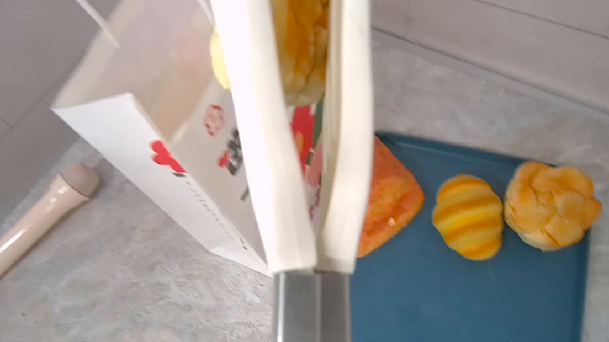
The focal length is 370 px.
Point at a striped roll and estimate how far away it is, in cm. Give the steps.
Position in the image: (467, 216)
Edge pixels: (468, 175), (468, 258)
Size in pixels = 258 - 175 = 83 px
Real size ≈ 8.3 cm
Distance = focal length · real size / size in pixels = 370 · 8.3 / 83 = 37.0 cm
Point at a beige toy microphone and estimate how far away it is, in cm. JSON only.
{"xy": [24, 238], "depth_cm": 52.1}
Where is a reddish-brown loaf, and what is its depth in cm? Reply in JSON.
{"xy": [391, 198], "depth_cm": 41.8}
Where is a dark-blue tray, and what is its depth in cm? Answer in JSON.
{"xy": [477, 341], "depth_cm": 37.2}
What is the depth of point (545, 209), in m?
0.37
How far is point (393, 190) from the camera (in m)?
0.42
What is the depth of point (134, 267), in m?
0.49
